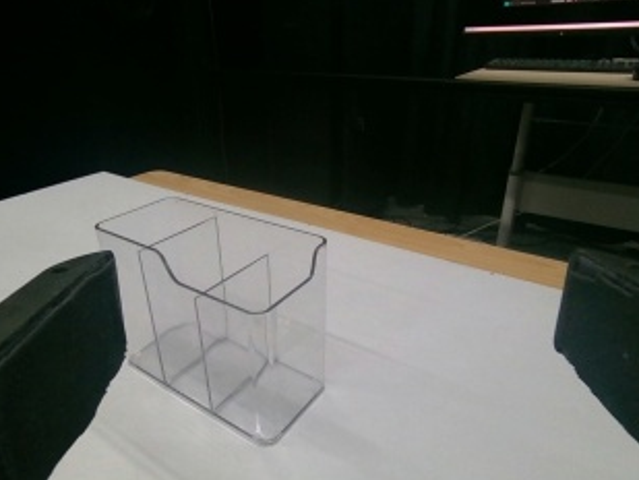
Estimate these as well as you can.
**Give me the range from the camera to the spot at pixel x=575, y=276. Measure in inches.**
I'd say 3.1 inches.

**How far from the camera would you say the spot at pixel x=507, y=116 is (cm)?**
Approximately 194.8 centimeters.

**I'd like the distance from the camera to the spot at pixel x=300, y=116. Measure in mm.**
Its depth is about 1639 millimeters.

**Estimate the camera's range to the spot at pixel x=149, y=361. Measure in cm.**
It's 28.0 centimeters away.

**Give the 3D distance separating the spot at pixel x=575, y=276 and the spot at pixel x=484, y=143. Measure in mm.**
It's about 2132 millimeters.

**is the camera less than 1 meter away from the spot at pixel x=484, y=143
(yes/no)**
No.

